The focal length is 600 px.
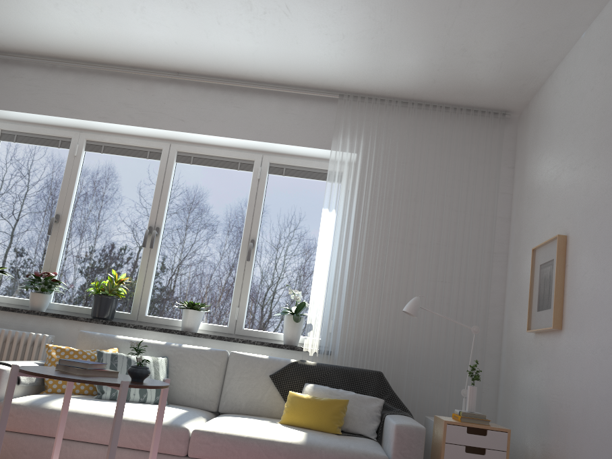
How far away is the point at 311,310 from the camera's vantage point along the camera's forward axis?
4304 mm

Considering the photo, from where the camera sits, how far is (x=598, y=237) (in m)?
2.88

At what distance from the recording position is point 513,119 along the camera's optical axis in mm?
4624

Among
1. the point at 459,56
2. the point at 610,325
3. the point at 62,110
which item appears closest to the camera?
the point at 610,325

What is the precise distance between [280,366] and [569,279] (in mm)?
1869

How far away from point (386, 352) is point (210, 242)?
1623 mm

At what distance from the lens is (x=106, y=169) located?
16.1 ft

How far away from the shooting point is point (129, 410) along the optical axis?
329 centimetres

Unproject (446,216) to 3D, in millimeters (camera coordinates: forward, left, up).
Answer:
(4401, -1039, 94)

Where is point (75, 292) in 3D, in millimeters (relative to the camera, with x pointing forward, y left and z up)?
(4707, 1808, -492)

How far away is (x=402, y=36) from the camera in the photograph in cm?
376

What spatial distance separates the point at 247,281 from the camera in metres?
4.64

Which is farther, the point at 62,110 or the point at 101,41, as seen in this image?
the point at 62,110

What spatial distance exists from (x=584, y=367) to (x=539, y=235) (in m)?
1.11

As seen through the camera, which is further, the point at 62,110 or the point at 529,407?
the point at 62,110

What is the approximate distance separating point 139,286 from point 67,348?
0.98m

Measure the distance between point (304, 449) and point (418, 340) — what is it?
1.44 metres

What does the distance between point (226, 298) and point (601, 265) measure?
276 centimetres

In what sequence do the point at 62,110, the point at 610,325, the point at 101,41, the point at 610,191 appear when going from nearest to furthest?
the point at 610,325
the point at 610,191
the point at 101,41
the point at 62,110

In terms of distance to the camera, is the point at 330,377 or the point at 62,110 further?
the point at 62,110

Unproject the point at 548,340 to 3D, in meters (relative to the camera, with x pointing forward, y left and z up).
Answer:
(3.36, -1.38, -0.63)

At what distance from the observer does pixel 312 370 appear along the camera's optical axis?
3922 mm

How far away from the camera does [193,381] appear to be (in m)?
3.88
